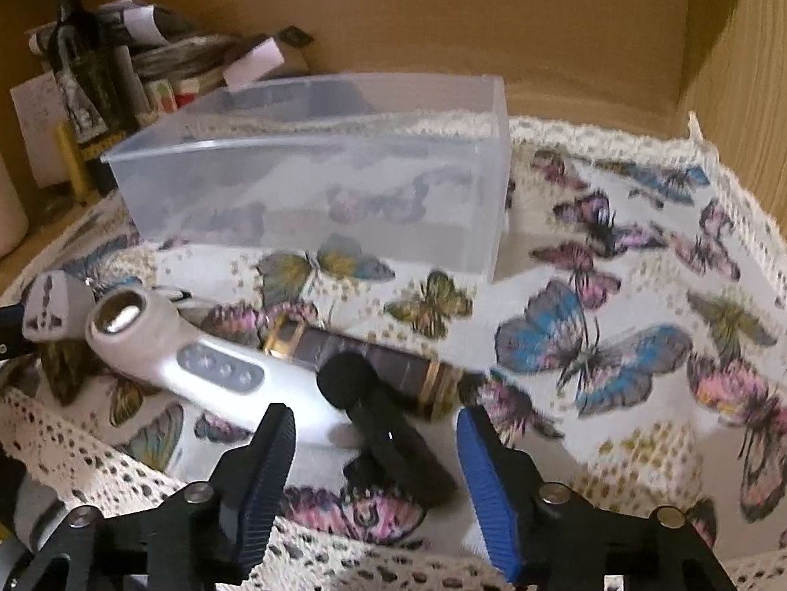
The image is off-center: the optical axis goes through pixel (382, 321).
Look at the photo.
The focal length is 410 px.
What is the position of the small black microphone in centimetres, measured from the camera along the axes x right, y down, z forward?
(-0.8, 2.1, 13.3)
